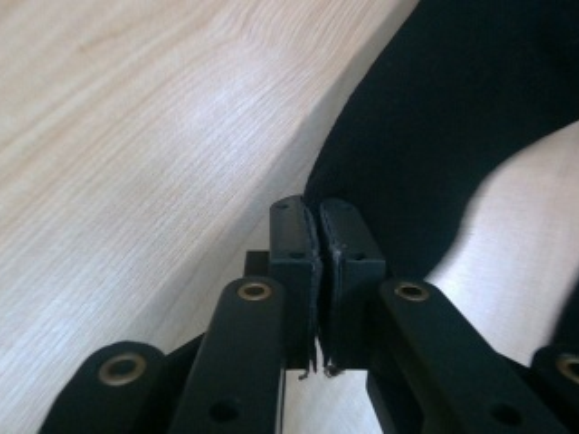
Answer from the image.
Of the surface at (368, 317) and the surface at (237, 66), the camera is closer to the surface at (368, 317).
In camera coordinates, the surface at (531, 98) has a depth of 18 centimetres.
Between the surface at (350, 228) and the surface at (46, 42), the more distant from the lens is the surface at (46, 42).
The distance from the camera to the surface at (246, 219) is 15 centimetres.
